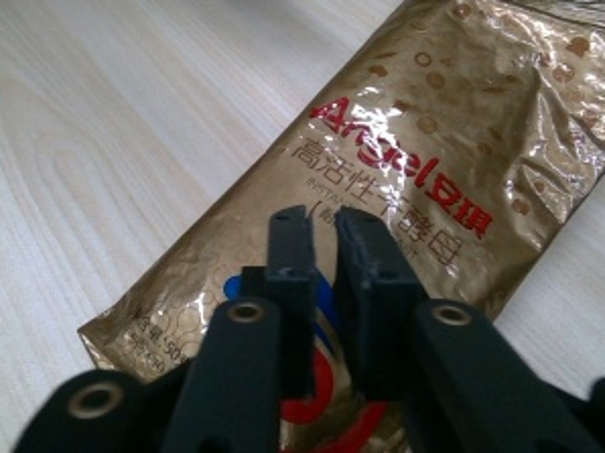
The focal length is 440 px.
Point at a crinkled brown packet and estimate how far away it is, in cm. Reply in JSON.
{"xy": [461, 133], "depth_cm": 13.6}
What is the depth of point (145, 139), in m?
0.175
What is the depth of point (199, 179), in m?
0.165
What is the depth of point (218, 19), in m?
0.197
